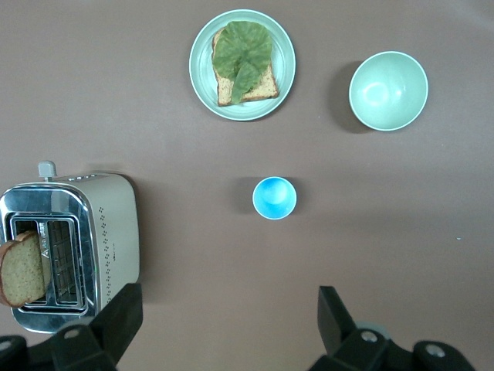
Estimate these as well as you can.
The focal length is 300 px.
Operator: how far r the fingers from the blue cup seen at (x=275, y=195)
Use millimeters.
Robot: 447mm
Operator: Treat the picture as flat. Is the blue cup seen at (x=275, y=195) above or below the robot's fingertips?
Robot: above
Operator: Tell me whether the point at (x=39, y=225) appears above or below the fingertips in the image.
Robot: above
